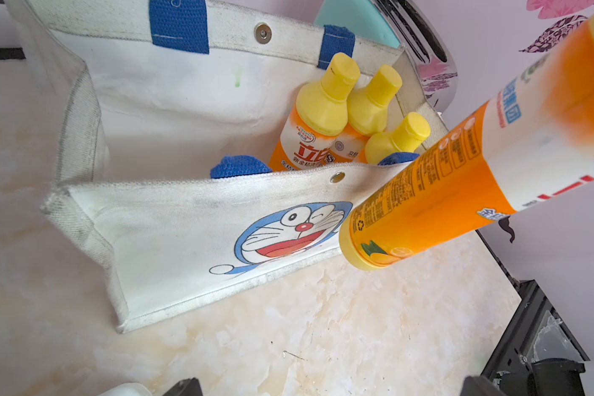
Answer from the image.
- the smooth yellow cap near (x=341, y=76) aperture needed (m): 0.03
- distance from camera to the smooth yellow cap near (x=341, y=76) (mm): 243
